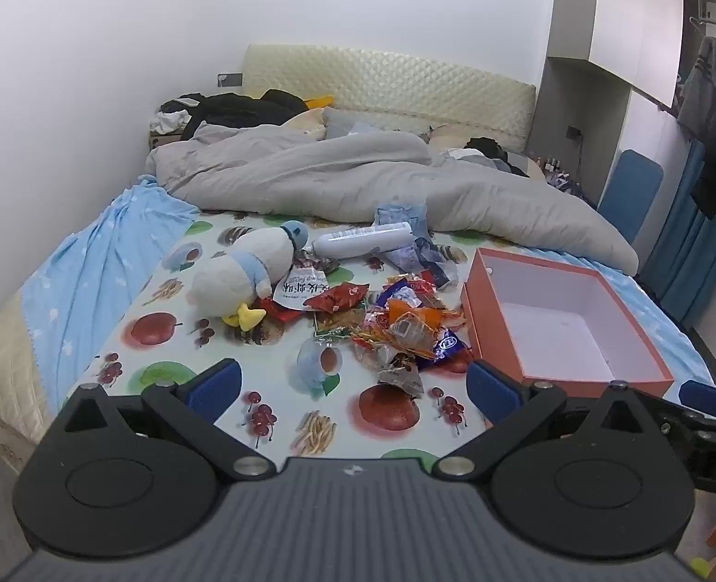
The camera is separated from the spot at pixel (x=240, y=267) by 52 centimetres.
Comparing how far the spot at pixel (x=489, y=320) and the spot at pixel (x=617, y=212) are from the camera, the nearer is the spot at pixel (x=489, y=320).
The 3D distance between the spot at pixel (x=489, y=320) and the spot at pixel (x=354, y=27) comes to 197 centimetres.
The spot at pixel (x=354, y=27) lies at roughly 163 centimetres from the camera.
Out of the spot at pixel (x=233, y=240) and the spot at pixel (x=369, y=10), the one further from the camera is the spot at pixel (x=369, y=10).
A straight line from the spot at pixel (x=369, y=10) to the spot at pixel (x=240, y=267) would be 194 centimetres long.
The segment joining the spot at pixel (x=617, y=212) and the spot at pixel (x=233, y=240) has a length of 196 centimetres.
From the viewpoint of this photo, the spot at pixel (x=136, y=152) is 150 centimetres away.
